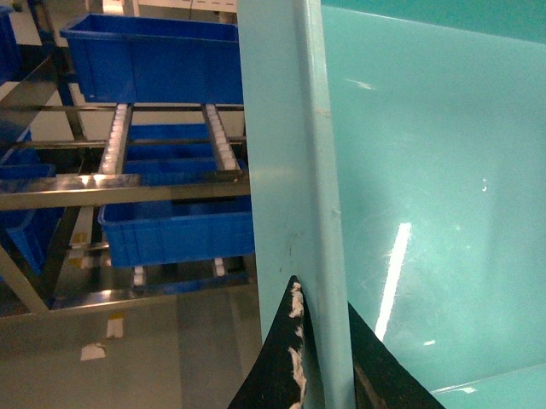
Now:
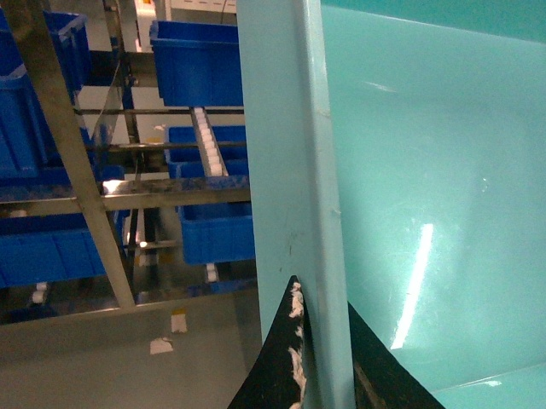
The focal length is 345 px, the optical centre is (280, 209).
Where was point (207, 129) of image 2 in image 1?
[120, 126]
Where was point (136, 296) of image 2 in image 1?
[52, 302]
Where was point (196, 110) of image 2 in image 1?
[119, 106]
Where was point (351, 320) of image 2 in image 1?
on the gripper
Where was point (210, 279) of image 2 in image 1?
[136, 282]
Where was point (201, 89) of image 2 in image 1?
[124, 85]
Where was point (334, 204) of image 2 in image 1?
moved
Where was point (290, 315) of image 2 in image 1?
on the gripper
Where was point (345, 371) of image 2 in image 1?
on the gripper
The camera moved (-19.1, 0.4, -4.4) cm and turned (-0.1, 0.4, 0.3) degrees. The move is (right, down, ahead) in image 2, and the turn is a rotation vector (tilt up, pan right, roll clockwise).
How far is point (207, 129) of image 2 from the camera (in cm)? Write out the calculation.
Same point in image 1: (120, 126)
Lens distortion: small
Corrected for the turn = (120, 126) rotated by (0.1, -0.4, -0.3) degrees = (117, 126)
Parallax in x = 117 - 207 = -90 px
Pixels from centre = 117 - 280 = -163 px
Depth = (focal length · move right - pixels from centre · move ahead) / parallax = (345 · (-19.1) - (-163) · (-4.4)) / (-90) = (-6589.5 - 717.2) / (-90) = -7306.7 / (-90) = 81.2 cm
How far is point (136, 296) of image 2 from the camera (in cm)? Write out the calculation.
Same point in image 1: (52, 302)
Lens distortion: small
Corrected for the turn = (52, 302) rotated by (0.1, -0.4, -0.3) degrees = (49, 303)
Parallax in x = 49 - 136 = -87 px
Pixels from centre = 49 - 280 = -231 px
Depth = (focal length · move right - pixels from centre · move ahead) / parallax = (345 · (-19.1) - (-231) · (-4.4)) / (-87) = (-6589.5 - 1016.4) / (-87) = -7605.9 / (-87) = 87.4 cm
